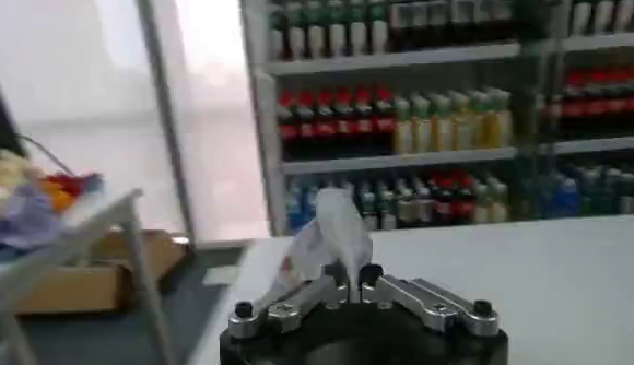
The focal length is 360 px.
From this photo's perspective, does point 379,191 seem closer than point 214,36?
Yes

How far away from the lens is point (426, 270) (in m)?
0.489

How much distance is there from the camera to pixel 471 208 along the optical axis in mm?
1359

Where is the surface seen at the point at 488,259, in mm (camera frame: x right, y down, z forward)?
(241, 108, 497)

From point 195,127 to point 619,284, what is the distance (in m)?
1.908

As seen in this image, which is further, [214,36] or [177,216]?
[177,216]

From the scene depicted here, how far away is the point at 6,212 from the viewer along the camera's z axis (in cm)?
68.1

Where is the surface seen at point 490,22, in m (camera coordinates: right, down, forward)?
(0.608, -0.561, 1.232)

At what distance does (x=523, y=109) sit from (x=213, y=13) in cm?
147.8

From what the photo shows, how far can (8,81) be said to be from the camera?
6.404 ft

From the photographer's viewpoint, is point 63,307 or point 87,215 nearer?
point 87,215

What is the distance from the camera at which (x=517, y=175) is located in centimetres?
132.1

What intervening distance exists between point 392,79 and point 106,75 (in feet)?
4.871

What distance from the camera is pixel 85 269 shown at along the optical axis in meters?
1.720

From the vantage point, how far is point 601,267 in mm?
455

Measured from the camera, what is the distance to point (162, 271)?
6.131 ft

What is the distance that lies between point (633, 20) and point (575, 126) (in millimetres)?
394
